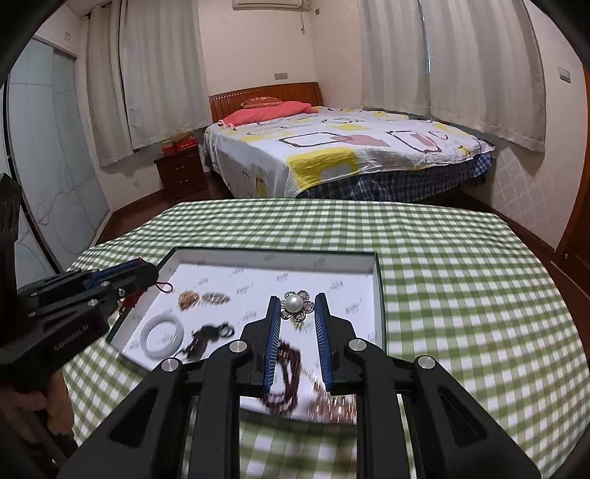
Now determine: point (301, 304) or point (453, 222), which is farther from the camera? Answer in a sentence.
Answer:
As for point (301, 304) and point (453, 222), the farther away is point (453, 222).
Now determine: point (247, 230) or point (273, 396), which is farther from the camera? Answer in a sentence.
Answer:
As for point (247, 230) and point (273, 396), the farther away is point (247, 230).
Now determine: point (161, 252) or point (400, 290), which is farther from the camera? Answer in a sentence.
Answer:
As for point (161, 252) and point (400, 290), the farther away is point (161, 252).
